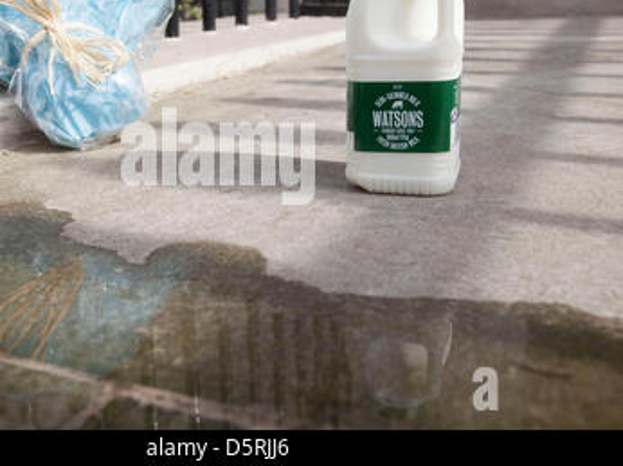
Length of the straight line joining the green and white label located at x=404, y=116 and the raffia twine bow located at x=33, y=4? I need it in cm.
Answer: 30.5 cm
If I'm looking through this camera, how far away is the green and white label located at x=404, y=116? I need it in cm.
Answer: 77.5 cm
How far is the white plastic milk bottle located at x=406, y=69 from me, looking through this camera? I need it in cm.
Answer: 76.9 cm
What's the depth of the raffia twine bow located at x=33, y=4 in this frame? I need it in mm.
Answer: 888 mm
